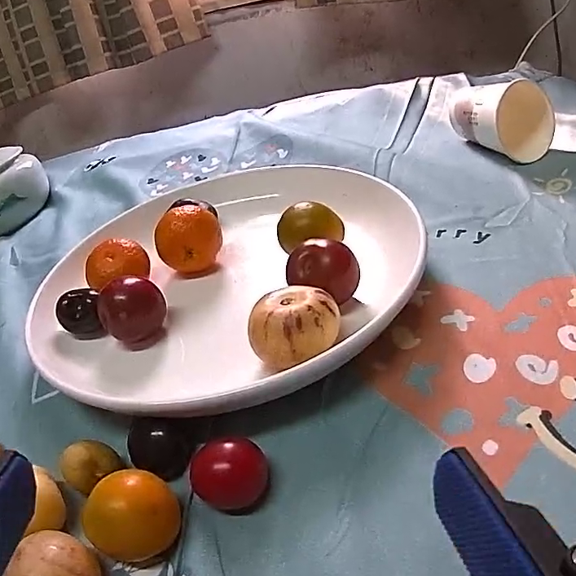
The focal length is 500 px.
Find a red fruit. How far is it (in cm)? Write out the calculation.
Location: (228, 472)
Opposite edges: (189, 474), (269, 474)
Size in pixels = 269 - 189 = 80 px
True size ≈ 3.2 cm
Depth = focal length · true size / size in pixels = 500 · 3.2 / 80 = 20.0 cm
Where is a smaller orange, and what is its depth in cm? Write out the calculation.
Location: (115, 258)
Opposite edges: (85, 269), (146, 252)
Size in pixels = √((146 - 85)² + (269 - 252)²) = 63 px
True size ≈ 4.4 cm
Depth = focal length · true size / size in pixels = 500 · 4.4 / 63 = 34.9 cm
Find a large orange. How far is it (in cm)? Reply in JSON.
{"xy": [133, 512], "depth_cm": 17.9}
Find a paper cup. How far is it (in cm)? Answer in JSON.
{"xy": [509, 119], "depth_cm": 34.4}
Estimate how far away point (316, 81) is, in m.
1.022
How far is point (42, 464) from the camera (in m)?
0.248
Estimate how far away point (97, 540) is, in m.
0.181
